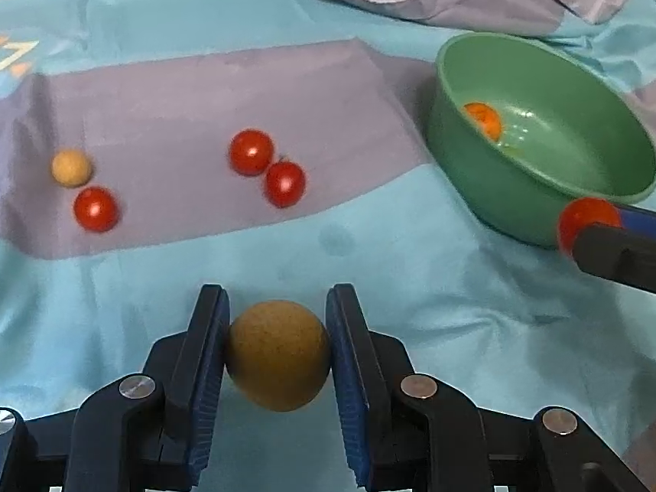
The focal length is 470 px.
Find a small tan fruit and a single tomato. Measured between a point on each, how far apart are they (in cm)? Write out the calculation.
Small tan fruit: pixel (70, 167), depth ≈ 28.7 cm
Single tomato: pixel (95, 208), depth ≈ 26.6 cm
Difference in the image plane ≈ 3.7 cm
Depth difference = 28.7 - 26.6 = 2.1 cm
Distance = √(difference in the image plane² + depth difference²) = √(3.7² + 2.1²) = 4.3 cm
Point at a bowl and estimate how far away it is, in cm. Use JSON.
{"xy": [482, 179], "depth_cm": 29.0}
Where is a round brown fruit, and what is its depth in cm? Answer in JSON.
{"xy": [277, 355], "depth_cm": 9.9}
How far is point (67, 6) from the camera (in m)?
0.472
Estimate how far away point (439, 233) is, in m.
0.281
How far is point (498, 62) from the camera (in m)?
0.390
